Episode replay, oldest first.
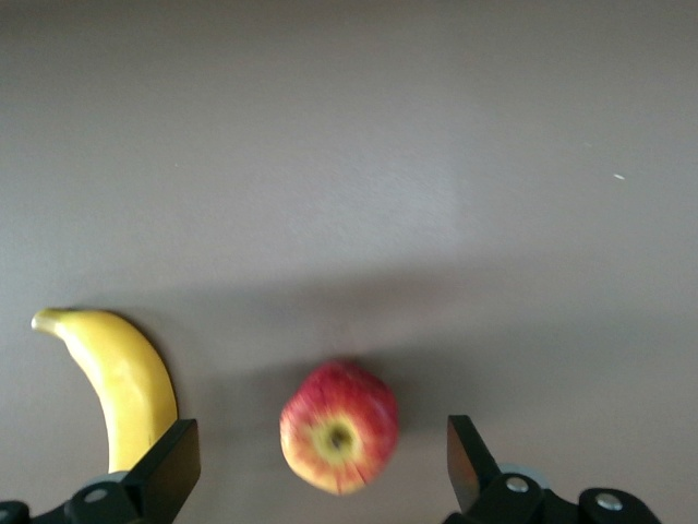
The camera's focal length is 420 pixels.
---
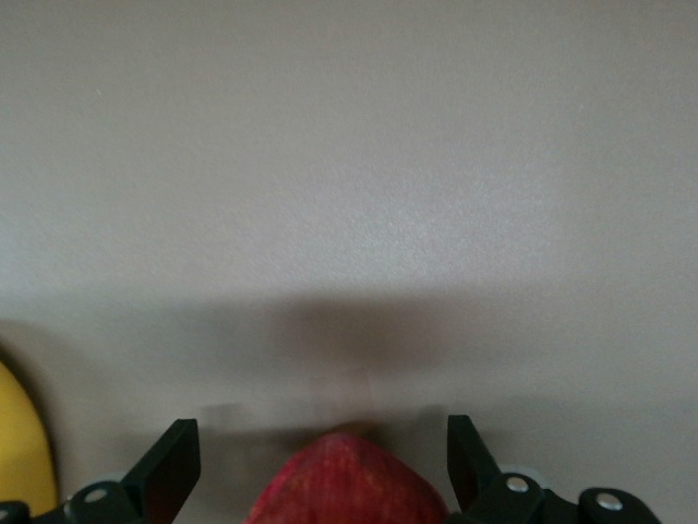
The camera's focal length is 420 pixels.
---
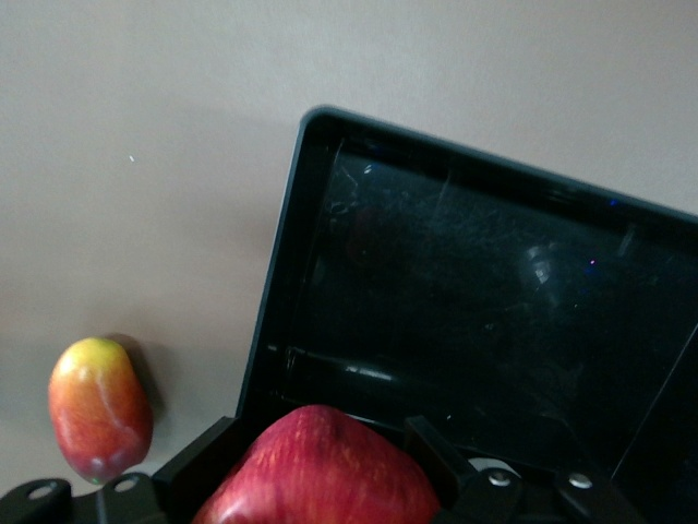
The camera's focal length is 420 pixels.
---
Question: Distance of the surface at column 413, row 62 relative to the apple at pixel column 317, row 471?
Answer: ~27.0 centimetres

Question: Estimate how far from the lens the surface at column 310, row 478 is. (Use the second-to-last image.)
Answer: ~13.1 centimetres

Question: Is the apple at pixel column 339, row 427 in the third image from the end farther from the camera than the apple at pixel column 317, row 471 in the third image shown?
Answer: yes

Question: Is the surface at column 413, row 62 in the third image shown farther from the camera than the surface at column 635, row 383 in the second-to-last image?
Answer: yes

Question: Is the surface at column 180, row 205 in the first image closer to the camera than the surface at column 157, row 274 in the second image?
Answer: no

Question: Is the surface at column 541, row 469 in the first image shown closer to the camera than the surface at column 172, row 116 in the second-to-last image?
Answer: no

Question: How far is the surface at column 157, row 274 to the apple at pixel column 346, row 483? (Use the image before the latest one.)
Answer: ~10.7 centimetres

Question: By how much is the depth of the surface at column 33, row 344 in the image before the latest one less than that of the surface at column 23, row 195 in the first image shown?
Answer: 11.7 centimetres

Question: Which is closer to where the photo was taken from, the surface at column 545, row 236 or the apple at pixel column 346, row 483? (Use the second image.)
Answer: the apple at pixel column 346, row 483

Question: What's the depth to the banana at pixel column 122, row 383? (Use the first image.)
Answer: ~26.6 centimetres

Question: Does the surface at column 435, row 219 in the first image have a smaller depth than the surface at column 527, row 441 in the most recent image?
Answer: yes

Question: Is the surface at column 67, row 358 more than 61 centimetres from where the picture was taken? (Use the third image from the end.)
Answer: no

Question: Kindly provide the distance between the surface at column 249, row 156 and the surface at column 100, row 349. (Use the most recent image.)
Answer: ~18.7 centimetres

